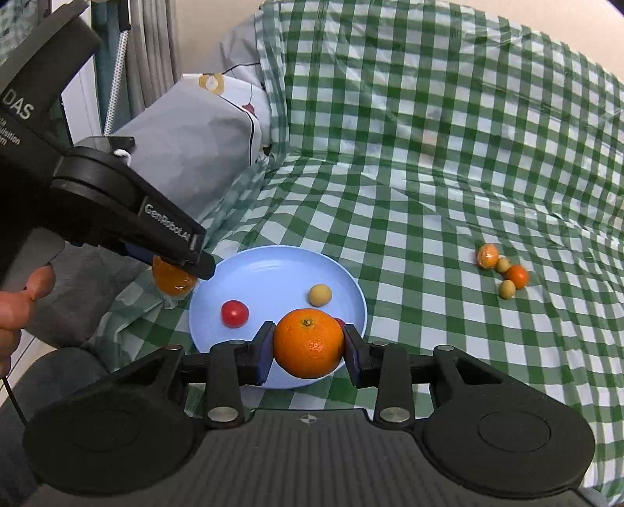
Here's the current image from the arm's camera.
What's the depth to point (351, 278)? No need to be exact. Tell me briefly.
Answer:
It's about 35 cm away.
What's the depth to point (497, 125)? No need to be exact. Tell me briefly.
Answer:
It's about 50 cm away.
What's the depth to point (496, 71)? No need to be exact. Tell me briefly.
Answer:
It's about 44 cm away.
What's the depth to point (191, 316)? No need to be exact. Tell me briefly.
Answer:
It's about 30 cm away.
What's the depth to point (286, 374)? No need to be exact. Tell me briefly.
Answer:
It's about 28 cm away.
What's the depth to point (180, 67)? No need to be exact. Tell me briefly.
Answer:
It's about 82 cm away.
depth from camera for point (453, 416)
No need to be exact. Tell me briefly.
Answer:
It's roughly 5 cm from the lens.
